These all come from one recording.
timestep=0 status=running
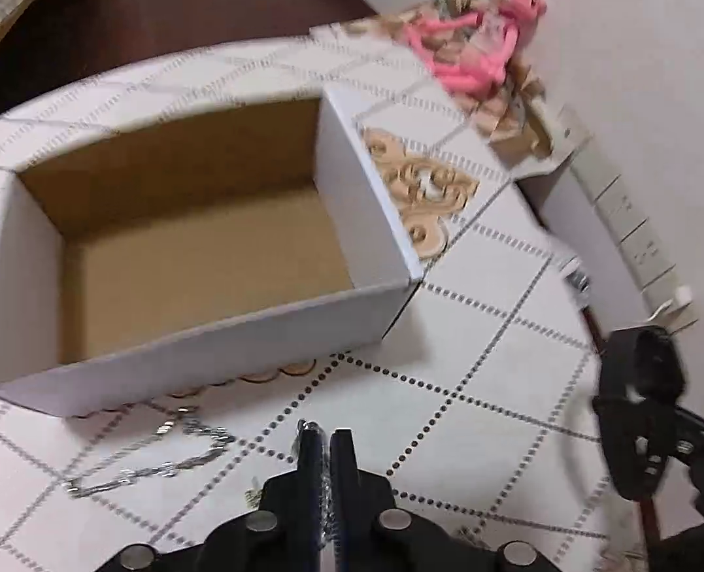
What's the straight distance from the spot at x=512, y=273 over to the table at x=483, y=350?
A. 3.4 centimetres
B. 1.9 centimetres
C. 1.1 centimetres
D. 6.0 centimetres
D
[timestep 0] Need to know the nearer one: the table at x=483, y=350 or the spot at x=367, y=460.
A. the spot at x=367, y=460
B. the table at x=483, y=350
A
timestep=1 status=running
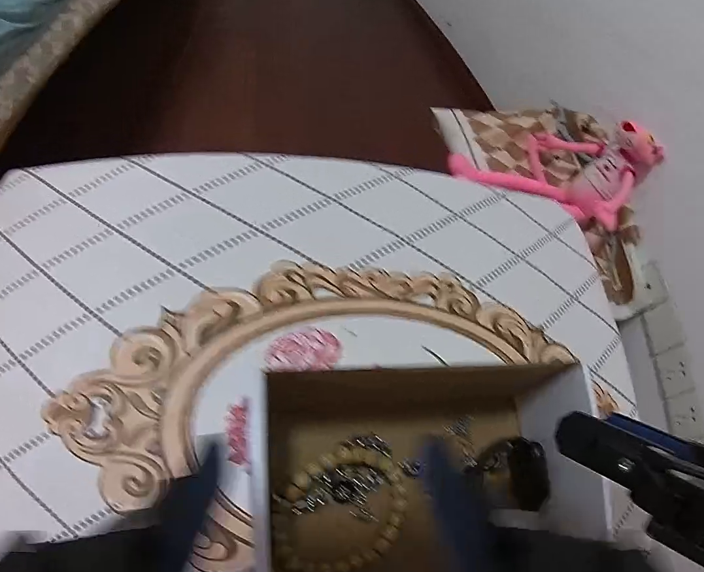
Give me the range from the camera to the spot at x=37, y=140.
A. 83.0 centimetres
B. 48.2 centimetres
A
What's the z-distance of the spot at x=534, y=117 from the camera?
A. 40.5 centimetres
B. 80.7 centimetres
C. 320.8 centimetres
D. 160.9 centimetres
B
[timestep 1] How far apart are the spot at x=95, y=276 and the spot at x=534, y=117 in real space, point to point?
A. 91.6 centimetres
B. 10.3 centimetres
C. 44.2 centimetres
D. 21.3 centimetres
A
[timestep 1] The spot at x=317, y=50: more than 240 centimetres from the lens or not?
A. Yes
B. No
B
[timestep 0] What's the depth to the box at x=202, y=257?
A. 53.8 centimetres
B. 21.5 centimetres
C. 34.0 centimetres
B
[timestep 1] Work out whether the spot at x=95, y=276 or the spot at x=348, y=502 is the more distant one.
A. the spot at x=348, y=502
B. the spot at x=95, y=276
B
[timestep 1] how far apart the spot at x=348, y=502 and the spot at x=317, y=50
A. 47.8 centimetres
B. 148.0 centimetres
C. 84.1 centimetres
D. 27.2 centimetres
B
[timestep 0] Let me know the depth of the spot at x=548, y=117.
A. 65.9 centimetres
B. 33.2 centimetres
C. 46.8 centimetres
A
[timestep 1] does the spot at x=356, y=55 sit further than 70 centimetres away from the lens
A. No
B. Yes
B
